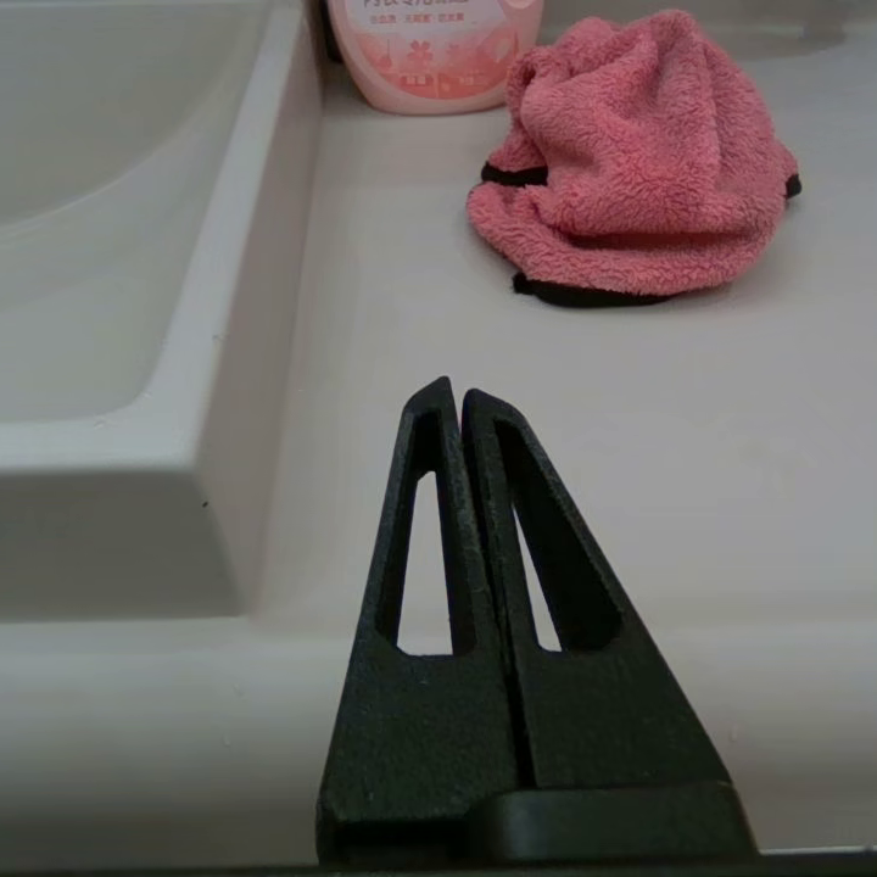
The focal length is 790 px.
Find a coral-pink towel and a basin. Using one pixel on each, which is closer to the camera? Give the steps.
Coral-pink towel: at (641, 178), depth ≈ 27.9 cm
Basin: at (1, 174), depth ≈ 40.9 cm
Comparison: 27.9 < 40.9
Answer: coral-pink towel
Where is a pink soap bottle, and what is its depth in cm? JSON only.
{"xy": [430, 50], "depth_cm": 39.6}
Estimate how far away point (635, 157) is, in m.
0.281
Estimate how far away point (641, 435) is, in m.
0.254
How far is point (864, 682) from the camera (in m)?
0.195
